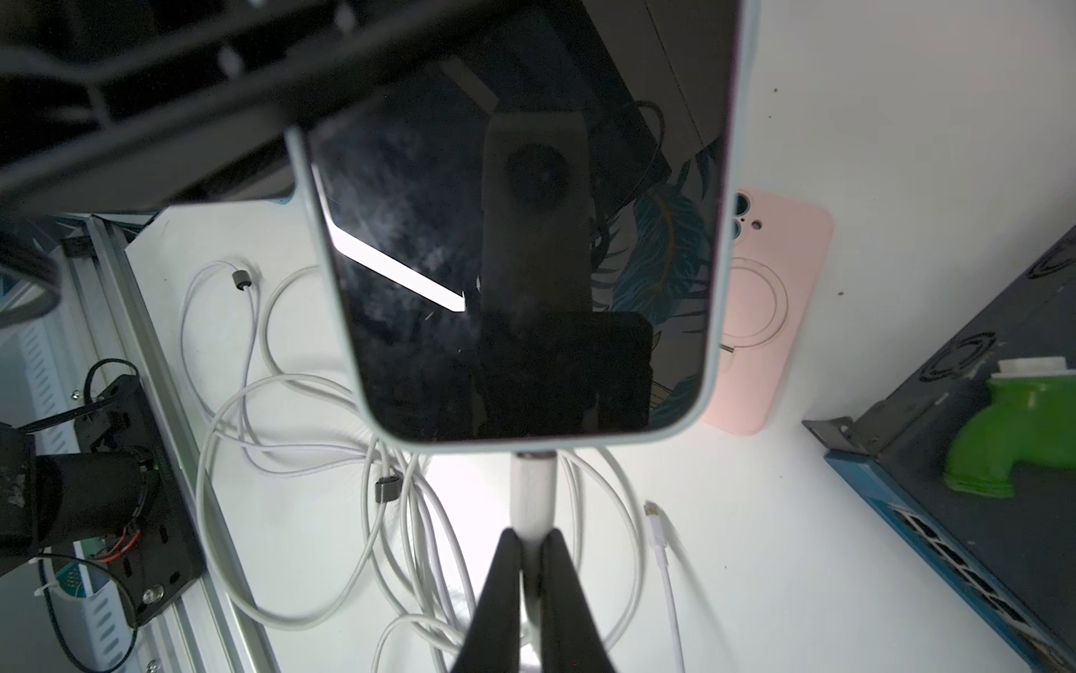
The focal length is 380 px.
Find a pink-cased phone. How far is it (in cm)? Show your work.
Pixel: (786, 230)
Edges: (749, 434), (787, 198)
Size in the image = √((787 − 749)² + (434 − 198)²) = 239 px
Physical size ≈ 15.2 cm
Depth = focal length × physical size ÷ size in the image = 380 × 15.2 ÷ 239 = 24.2 cm
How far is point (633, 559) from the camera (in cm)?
24.2
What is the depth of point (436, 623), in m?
0.258
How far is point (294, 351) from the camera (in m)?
0.337
